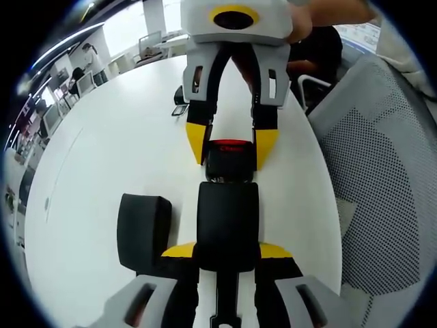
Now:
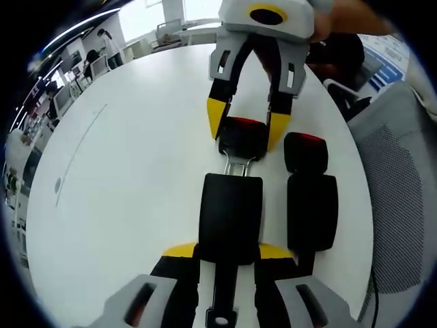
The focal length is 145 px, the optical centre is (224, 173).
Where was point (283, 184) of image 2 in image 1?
hidden
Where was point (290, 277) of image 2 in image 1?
on the gripper
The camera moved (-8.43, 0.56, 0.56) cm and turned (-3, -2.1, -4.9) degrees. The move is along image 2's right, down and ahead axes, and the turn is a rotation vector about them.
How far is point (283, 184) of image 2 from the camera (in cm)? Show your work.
In image 1: hidden, so can't triangulate
Estimated depth ~ 14.7 cm
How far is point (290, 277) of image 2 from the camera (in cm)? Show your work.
In image 1: it moves with the camera, so can't triangulate
Estimated depth ~ 5.7 cm
